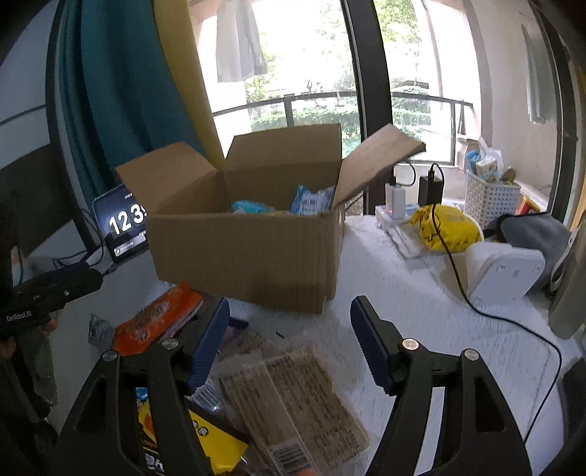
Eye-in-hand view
estimated depth of the spot at (x=129, y=359)	6.2 cm
the spot at (x=263, y=224) depth value	22.8 cm
farther one between the spot at (x=316, y=424) and the spot at (x=137, y=343)	The spot at (x=137, y=343)
estimated depth of the spot at (x=243, y=93)	161.3 cm
the spot at (x=410, y=102) or the spot at (x=481, y=263) in front	The spot at (x=481, y=263)
the spot at (x=481, y=263) distance from the spot at (x=263, y=224)	24.9 cm
estimated 3D distance, the spot at (x=129, y=359) to the spot at (x=243, y=93)	204.9 cm
